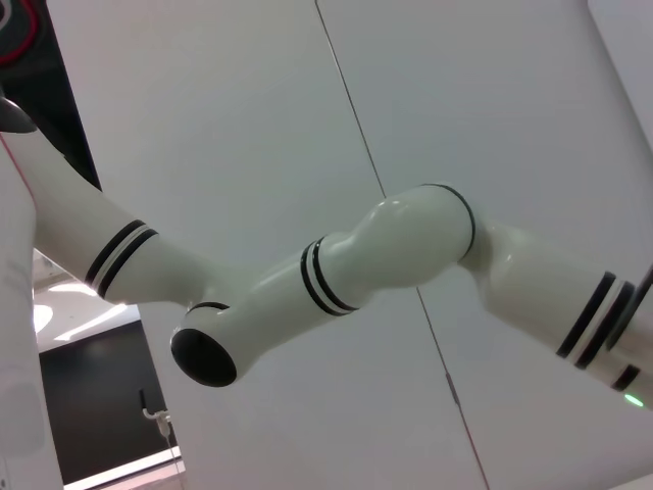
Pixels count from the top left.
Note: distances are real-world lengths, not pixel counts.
direct distance the point at (139, 277)–the point at (84, 384):
369.0 cm.
closest between the point at (139, 277) and the point at (147, 441):
The point at (139, 277).
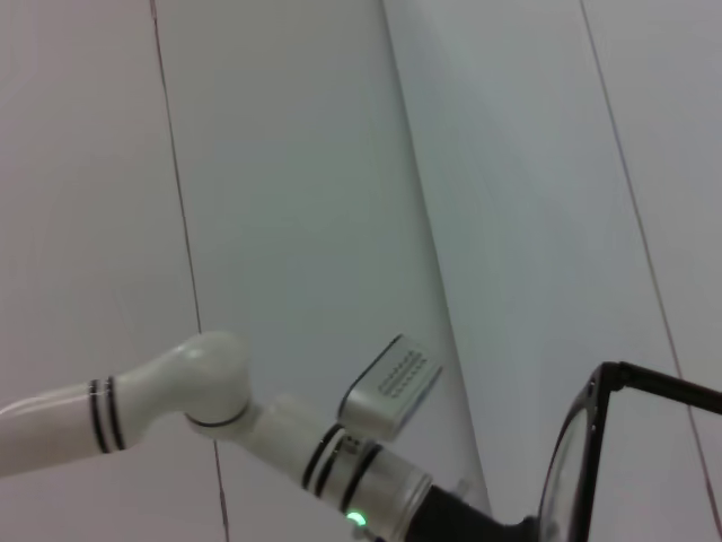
direct distance the point at (6, 321)–the point at (441, 287):
61.1 cm.
closest between the point at (310, 106) and the point at (590, 239):
The point at (590, 239).
